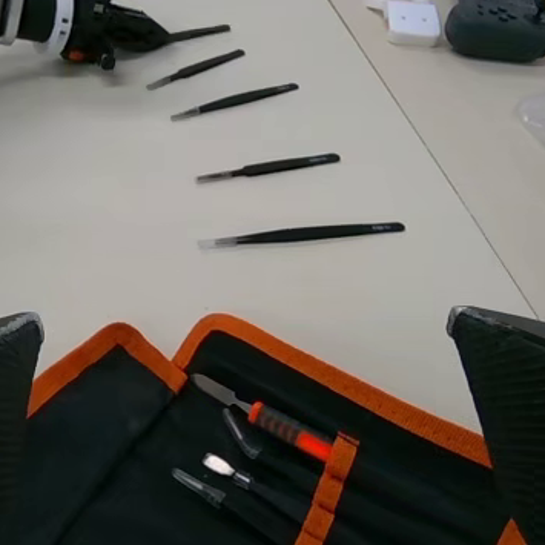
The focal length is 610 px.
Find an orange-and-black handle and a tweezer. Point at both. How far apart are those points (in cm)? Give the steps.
Orange-and-black handle: pixel (270, 419), depth ≈ 26.7 cm
Tweezer: pixel (335, 231), depth ≈ 37.7 cm
Difference across the image ≈ 10.8 cm
Depth difference = 37.7 - 26.7 = 11.0 cm
Straight-line distance = √(difference across the image² + depth difference²) = √(10.8² + 11.0²) = 15.4 cm
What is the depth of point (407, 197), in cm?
40.9
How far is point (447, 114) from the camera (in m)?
0.486
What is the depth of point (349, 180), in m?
0.419
